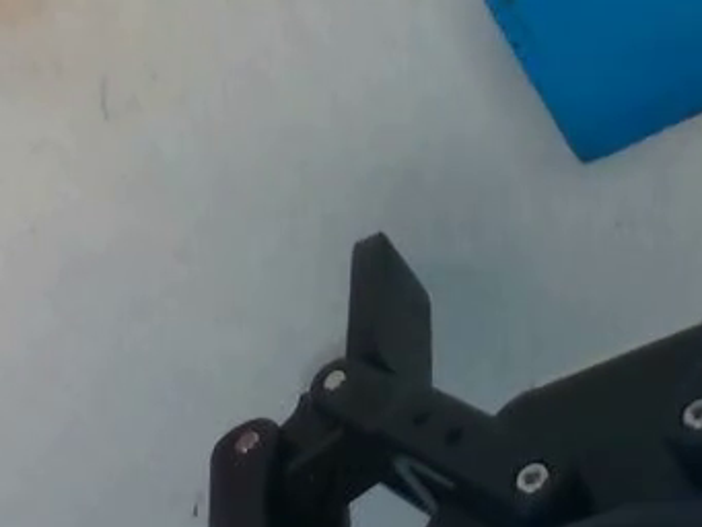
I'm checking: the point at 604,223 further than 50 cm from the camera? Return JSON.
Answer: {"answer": false}
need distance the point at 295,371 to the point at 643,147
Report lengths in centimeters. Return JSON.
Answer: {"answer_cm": 14.0}
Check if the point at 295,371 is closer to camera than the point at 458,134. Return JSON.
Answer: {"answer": false}
